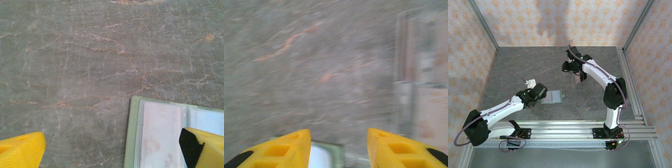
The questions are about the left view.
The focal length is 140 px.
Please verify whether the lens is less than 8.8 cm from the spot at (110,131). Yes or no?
No.
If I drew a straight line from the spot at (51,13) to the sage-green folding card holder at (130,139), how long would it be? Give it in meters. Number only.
0.243
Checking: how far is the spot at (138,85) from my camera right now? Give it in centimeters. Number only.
21.1
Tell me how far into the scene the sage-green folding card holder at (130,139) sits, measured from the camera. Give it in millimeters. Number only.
187
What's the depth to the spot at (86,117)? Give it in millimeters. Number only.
196
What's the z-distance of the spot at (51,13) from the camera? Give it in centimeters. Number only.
23.8
